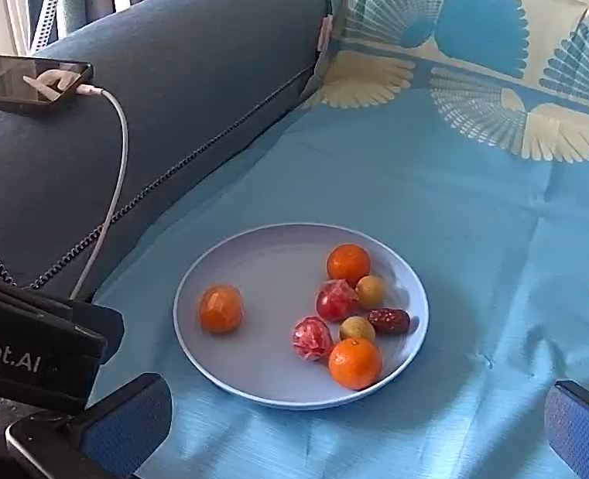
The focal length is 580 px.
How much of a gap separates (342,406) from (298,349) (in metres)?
0.05

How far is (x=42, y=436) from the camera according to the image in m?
0.09

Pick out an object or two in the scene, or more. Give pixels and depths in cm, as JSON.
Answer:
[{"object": "pale blue plate", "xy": [240, 378], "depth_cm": 41.9}, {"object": "phone", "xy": [11, 83], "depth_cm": 46.4}]

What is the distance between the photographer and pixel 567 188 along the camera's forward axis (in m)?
0.60

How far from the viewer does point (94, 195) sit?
0.48m

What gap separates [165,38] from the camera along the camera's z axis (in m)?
0.58

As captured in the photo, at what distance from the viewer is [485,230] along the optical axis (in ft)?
1.83

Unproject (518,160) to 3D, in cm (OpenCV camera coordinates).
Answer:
(26.4, -9.5, 64.8)

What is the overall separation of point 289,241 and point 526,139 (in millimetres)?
356

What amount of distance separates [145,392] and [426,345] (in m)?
0.35

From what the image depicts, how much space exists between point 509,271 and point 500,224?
0.226 ft

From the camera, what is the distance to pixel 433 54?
77.4cm

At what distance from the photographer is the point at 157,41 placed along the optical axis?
22.59 inches

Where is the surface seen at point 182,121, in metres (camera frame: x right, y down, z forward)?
(-0.116, -0.120, 0.580)

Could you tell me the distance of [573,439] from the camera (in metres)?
0.11

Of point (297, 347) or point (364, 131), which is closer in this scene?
point (297, 347)

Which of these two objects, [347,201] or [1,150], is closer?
[1,150]

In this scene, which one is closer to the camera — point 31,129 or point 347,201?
point 31,129
